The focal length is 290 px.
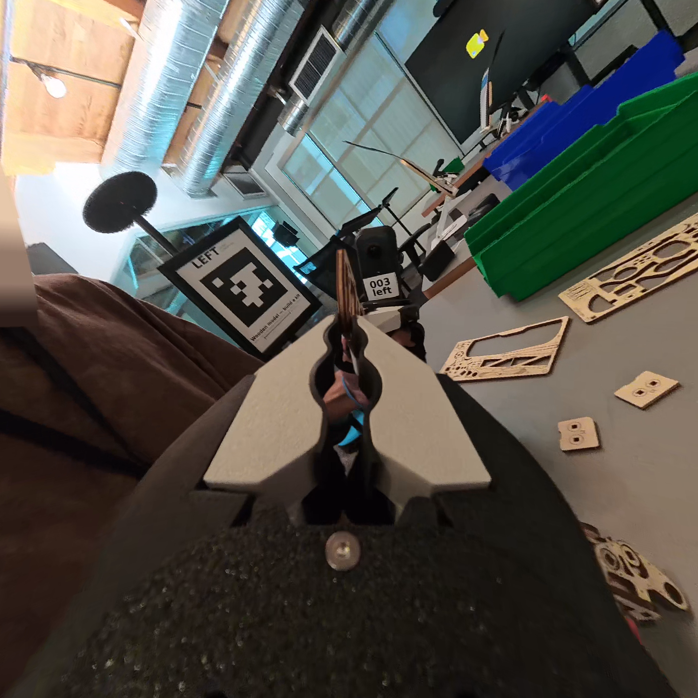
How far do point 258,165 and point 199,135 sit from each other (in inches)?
75.62

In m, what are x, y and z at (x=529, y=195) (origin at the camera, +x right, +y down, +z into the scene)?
(0.330, -0.280, 0.534)

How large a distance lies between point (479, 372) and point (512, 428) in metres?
0.111

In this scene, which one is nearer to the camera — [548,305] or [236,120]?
[548,305]

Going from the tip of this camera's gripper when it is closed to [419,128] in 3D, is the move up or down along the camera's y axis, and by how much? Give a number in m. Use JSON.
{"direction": "up", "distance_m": 3.262}

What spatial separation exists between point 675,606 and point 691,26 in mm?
6003

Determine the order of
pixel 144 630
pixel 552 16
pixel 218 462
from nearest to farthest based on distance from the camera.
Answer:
pixel 144 630
pixel 218 462
pixel 552 16

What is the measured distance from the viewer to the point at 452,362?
1.471 feet

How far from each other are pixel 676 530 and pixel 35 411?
0.470m

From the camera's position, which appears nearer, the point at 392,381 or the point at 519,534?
the point at 519,534

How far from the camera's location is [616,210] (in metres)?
0.364

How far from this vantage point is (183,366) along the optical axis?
39.5cm

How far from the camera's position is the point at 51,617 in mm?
194

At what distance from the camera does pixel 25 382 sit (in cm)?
26.3

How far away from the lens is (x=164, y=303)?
386.2cm

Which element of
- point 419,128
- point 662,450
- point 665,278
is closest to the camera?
point 662,450

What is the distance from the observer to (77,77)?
240.5cm

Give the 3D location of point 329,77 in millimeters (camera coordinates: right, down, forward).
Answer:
(-249, -3411, 3681)

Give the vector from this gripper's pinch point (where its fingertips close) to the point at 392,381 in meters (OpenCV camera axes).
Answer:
(0.015, 0.026, -0.060)

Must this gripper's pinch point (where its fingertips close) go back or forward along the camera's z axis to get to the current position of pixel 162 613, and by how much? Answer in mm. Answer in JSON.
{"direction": "back", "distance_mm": 109}

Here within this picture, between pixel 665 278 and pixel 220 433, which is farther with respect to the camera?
pixel 665 278

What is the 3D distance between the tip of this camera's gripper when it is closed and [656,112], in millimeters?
579

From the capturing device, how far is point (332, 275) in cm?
151.6

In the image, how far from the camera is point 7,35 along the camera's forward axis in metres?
1.649

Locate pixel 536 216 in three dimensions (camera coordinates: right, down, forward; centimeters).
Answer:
(24.1, -17.1, 37.8)

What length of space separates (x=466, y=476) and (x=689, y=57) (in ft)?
3.680

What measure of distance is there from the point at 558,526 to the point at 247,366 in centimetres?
48.3
